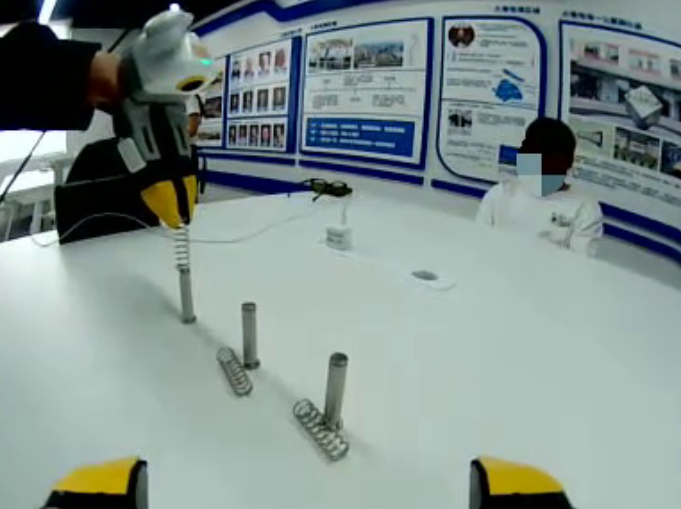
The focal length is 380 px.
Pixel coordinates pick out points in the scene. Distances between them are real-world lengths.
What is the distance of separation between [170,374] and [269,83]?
131.40 inches

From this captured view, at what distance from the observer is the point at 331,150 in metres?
2.84

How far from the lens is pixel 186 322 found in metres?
0.36

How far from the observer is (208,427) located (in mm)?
225

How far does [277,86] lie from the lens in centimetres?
306.0

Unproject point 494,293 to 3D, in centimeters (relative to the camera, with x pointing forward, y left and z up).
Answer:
(51.8, -22.6, -5.4)

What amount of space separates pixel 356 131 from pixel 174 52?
98.87 inches

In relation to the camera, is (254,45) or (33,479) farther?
(254,45)

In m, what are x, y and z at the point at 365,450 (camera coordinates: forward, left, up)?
(0.222, -0.018, -0.128)

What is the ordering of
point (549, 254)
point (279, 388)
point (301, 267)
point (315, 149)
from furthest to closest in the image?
point (315, 149) → point (549, 254) → point (301, 267) → point (279, 388)

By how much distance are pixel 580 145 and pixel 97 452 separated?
2.22 m

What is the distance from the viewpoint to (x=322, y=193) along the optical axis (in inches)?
48.87

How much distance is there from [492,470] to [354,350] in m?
0.22

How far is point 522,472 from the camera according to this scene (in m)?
0.12

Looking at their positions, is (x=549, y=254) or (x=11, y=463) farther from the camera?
(x=549, y=254)

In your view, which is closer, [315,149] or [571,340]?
[571,340]

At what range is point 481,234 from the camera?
0.90 meters

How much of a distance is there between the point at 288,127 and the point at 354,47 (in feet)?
3.04

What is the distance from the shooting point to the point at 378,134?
2.54 meters

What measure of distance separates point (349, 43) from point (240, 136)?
1519 mm

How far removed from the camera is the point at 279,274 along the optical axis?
519mm

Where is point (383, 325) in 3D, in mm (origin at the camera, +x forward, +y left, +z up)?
(396, -46, -76)

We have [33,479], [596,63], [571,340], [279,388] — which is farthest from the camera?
[596,63]
